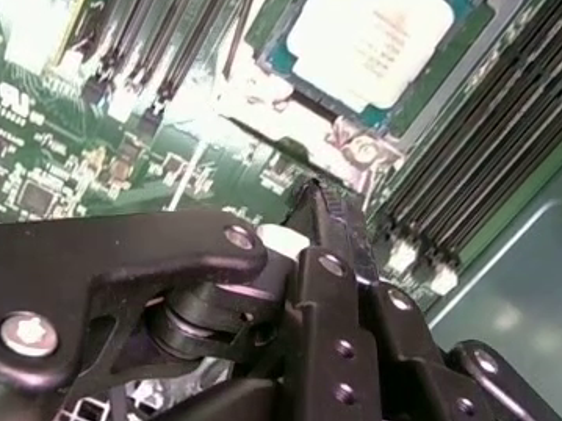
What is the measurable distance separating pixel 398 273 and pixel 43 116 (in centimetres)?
15.3

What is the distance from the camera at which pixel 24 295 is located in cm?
7.7

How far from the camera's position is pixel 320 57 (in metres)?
0.212

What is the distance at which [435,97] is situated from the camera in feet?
0.736

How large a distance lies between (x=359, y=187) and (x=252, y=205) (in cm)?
4.2

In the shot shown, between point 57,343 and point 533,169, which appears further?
point 533,169

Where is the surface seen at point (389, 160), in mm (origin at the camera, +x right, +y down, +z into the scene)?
(40, -18, 235)

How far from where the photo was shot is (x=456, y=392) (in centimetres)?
9.8

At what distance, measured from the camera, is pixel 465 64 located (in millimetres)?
219

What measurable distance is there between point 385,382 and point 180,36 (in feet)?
0.490

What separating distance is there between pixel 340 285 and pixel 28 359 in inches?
2.48

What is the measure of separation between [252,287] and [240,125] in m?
0.127

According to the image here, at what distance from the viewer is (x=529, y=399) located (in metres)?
0.114

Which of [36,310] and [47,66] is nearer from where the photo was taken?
[36,310]

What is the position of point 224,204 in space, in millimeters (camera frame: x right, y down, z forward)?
(-22, -2, 248)

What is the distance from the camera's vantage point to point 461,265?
24.6cm

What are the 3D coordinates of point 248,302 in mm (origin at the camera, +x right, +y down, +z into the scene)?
(-6, 17, 113)

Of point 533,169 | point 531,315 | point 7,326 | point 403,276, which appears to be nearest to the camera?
point 7,326

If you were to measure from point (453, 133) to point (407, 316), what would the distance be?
12.2cm

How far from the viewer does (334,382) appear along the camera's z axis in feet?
0.280

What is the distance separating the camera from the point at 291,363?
91mm

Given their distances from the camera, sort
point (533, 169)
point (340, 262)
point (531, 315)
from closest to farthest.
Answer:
1. point (340, 262)
2. point (531, 315)
3. point (533, 169)
